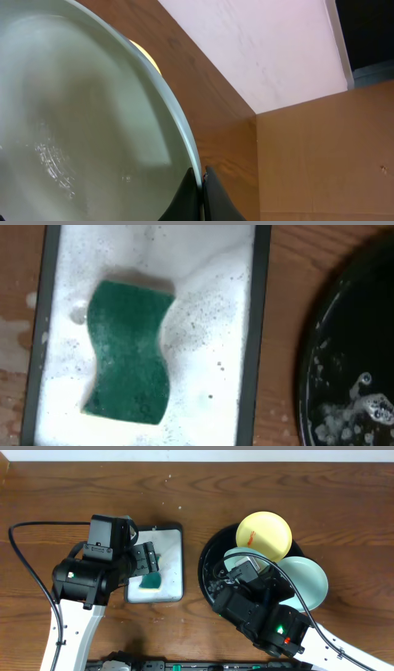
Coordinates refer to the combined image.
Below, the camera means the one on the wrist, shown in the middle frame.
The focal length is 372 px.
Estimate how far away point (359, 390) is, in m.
0.371
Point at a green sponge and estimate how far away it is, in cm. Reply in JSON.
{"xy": [128, 352], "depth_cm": 30.7}
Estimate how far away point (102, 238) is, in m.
0.326
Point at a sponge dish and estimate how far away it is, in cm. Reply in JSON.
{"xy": [46, 315], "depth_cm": 31.1}
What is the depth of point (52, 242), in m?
0.313
